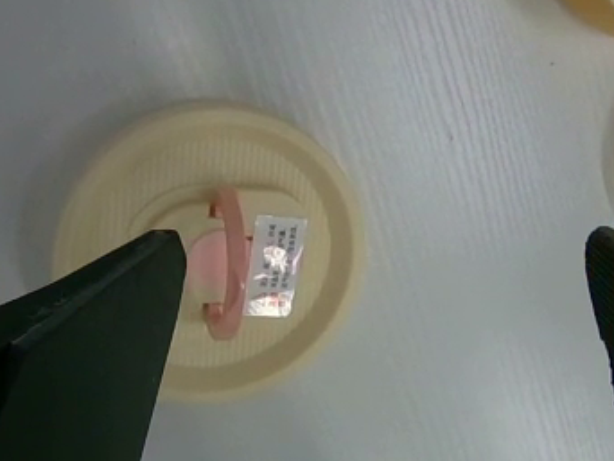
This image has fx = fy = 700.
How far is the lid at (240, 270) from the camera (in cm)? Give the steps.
Actual span: about 11.2 cm
Edges: (120, 135), (311, 351)
Apparent span = sqrt((311 - 120)^2 + (351 - 135)^2) = 288 px
Depth = focal length * actual span / apparent span = 700 * 11.2 / 288 = 27.2 cm
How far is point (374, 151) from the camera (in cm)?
29.0
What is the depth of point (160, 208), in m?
0.250
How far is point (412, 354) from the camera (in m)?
0.313
